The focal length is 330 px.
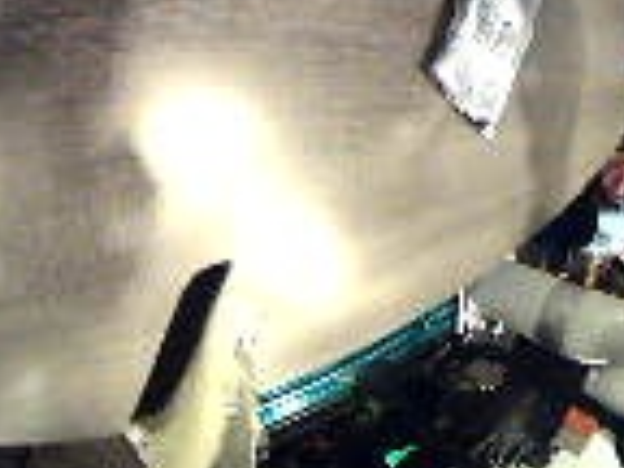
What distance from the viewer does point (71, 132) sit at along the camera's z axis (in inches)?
4.96

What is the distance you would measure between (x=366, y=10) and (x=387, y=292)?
0.208 m

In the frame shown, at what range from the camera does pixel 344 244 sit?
225mm

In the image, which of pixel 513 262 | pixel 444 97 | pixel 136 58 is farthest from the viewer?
pixel 513 262

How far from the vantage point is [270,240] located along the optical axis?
197 millimetres

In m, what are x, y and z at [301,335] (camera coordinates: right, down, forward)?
(-0.008, 0.073, 0.236)

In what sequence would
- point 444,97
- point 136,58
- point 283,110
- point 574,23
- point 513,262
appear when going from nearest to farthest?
1. point 136,58
2. point 283,110
3. point 444,97
4. point 574,23
5. point 513,262

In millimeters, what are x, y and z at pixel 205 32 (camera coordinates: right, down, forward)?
(-54, -98, 137)

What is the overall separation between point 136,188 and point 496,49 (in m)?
0.290

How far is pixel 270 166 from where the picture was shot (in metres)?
0.180

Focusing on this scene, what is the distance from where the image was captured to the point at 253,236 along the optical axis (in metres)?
0.190

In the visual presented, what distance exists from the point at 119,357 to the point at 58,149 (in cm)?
12.4

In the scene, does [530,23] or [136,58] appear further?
[530,23]

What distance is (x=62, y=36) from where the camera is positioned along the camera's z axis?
10.7 centimetres

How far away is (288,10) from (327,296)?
0.186m

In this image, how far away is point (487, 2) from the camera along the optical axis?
0.208m

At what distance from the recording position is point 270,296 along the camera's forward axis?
0.211 metres

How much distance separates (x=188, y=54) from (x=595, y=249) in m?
1.779

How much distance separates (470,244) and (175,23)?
30.0 cm

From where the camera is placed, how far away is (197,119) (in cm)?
15.3

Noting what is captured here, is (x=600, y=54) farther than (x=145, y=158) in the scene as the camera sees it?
Yes

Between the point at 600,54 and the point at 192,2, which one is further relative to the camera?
the point at 600,54

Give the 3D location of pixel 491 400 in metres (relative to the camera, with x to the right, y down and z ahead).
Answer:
(0.258, 0.256, 0.430)
